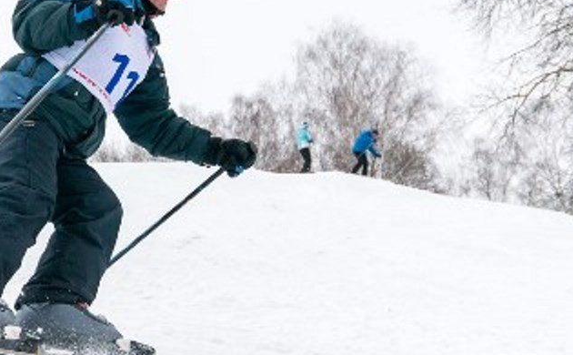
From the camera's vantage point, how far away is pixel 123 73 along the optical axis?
10.7 feet

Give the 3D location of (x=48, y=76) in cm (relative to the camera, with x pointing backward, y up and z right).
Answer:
(-306, 37, -87)

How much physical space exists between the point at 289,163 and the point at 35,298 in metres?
29.7

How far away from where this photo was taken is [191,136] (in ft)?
12.2

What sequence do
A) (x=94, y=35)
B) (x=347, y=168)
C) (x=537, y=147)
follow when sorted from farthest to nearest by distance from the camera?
(x=537, y=147), (x=347, y=168), (x=94, y=35)

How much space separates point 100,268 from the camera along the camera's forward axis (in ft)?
10.8

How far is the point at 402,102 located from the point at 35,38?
27468 millimetres

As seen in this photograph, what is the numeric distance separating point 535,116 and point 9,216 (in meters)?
10.8

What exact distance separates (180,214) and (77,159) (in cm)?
682

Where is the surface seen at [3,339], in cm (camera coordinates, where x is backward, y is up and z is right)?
(-234, -45, -79)

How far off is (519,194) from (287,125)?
43.7ft

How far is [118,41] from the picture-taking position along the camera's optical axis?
319cm

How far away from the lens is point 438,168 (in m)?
32.7

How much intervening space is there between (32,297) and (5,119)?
68cm

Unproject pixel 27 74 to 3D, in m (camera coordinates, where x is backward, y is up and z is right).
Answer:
(-3.06, 0.38, -0.95)

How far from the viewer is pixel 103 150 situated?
4213 centimetres

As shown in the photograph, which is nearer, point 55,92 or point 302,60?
point 55,92

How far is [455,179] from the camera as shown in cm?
3911

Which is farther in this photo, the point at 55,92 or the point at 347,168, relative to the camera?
the point at 347,168

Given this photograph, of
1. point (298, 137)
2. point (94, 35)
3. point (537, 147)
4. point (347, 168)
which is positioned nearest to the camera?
point (94, 35)

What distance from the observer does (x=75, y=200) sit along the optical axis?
10.7ft

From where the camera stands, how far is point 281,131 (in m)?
33.5

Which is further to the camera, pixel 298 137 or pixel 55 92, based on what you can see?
pixel 298 137
